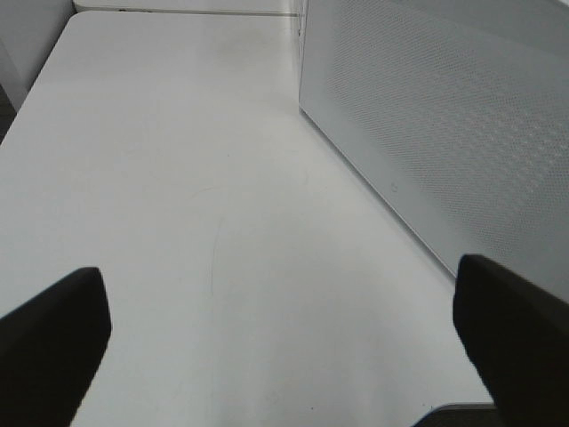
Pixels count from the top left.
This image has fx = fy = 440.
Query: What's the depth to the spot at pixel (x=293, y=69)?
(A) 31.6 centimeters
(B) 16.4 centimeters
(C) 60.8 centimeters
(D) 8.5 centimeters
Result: C
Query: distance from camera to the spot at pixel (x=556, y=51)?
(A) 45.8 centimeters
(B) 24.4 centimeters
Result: B
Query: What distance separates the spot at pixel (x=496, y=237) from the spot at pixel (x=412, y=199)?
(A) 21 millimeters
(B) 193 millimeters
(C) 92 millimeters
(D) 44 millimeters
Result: C
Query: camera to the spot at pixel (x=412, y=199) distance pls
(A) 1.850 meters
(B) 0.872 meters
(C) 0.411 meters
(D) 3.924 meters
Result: C
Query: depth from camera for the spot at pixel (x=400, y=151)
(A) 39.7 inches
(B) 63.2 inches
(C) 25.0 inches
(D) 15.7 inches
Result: D
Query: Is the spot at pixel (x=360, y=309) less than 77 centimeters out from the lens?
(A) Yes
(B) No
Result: A
